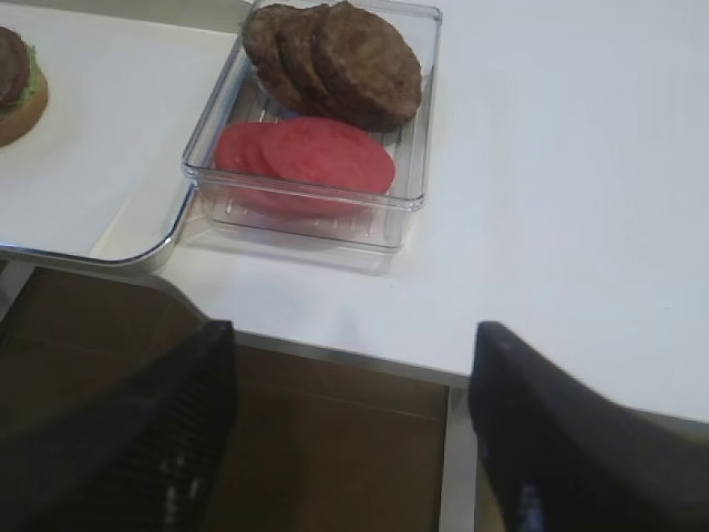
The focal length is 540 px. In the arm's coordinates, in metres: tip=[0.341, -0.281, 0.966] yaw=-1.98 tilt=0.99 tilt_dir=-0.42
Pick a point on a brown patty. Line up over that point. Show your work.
Brown patty: pixel (366, 61)
Going straight down, the gripper lands at: (349, 496)
Error right in the picture ≈ 0.010 m
Error up in the picture ≈ 0.264 m
Picture right, in the arm's axes = (cos(yaw), sin(yaw)) = (cos(-1.98), sin(-1.98)) = (-0.398, -0.917)
Picture up, in the arm's axes = (-sin(yaw), cos(yaw)) = (0.917, -0.398)
Move = error right × picture right + error up × picture up = 0.010 × (-0.398, -0.917) + 0.264 × (0.917, -0.398) = (0.238, -0.114) m
Goal = tip + move = (0.341, -0.281) + (0.238, -0.114) = (0.579, -0.395) m
Length of the move = √(0.238² + (-0.114)²) = 0.264 m
Lined up before moving (within 0.02 m)? 0.264 ≥ 0.02, so no
